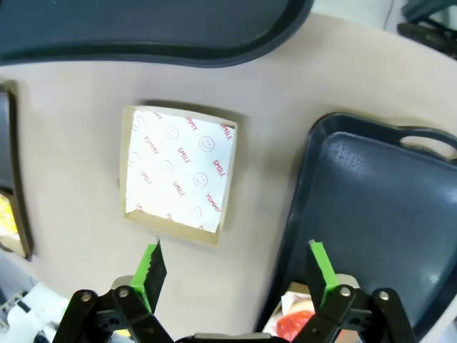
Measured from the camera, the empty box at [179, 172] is 30.8 cm away.
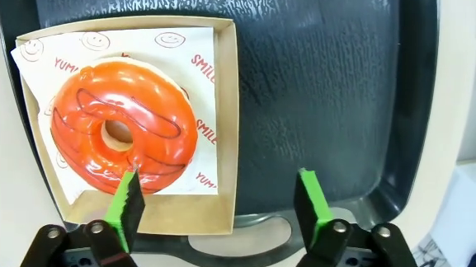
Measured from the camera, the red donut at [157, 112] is 15.9 cm away.
